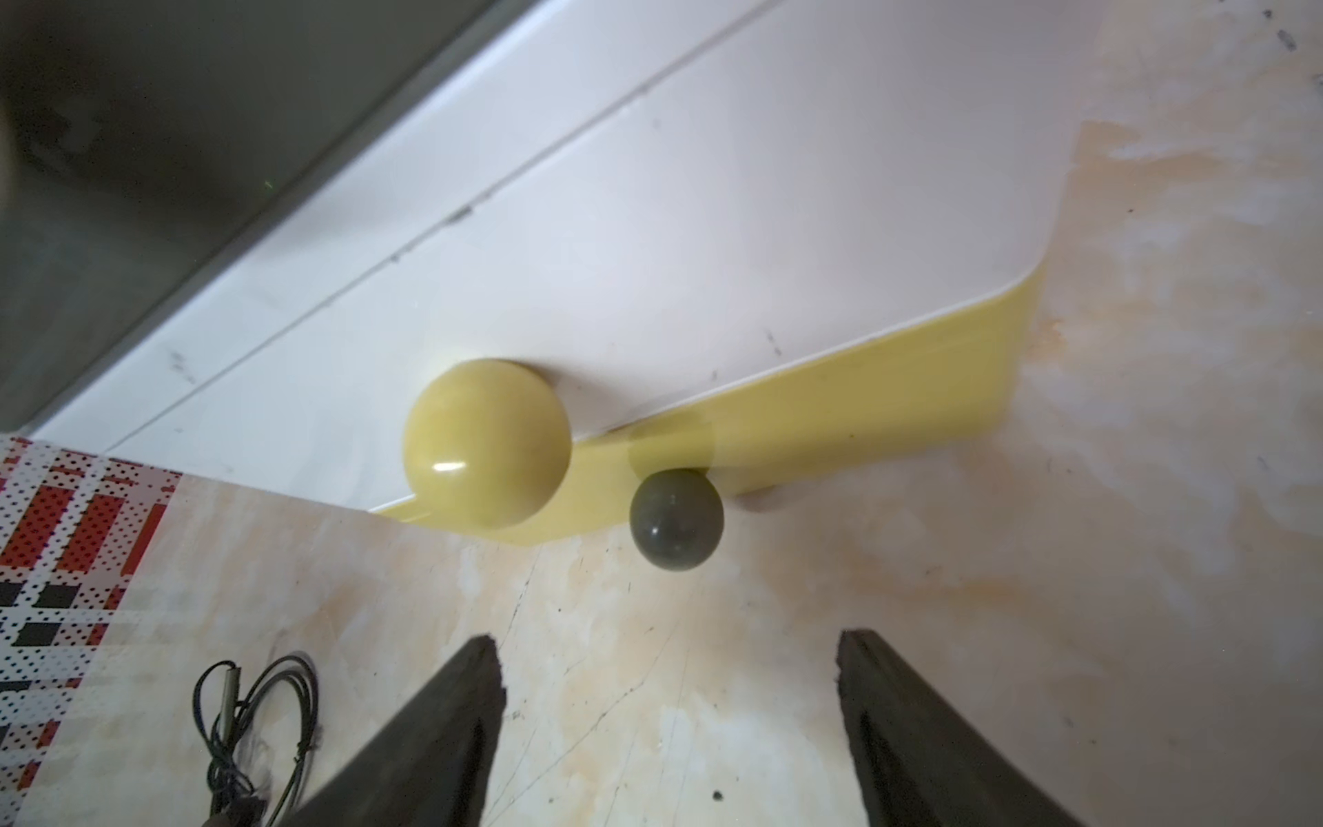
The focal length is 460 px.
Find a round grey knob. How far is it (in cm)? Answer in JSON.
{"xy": [677, 518], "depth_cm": 12.9}
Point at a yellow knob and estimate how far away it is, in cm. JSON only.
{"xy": [489, 423], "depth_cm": 7.5}
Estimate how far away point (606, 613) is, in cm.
18.3
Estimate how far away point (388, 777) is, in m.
0.07
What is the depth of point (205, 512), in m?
0.41
